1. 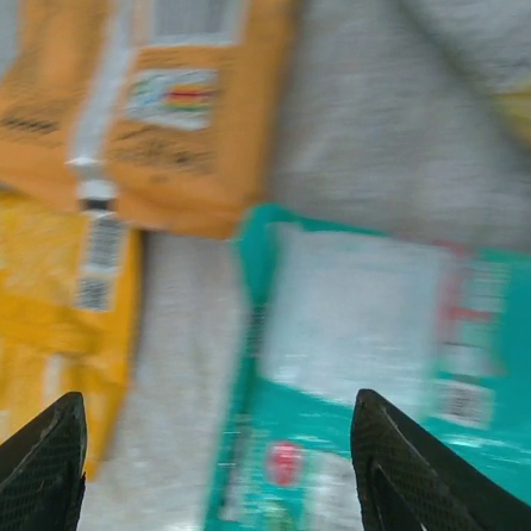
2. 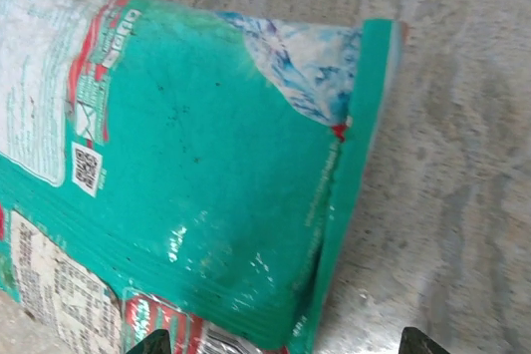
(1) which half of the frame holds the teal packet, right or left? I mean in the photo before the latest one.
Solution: Right
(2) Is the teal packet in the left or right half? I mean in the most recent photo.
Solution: Left
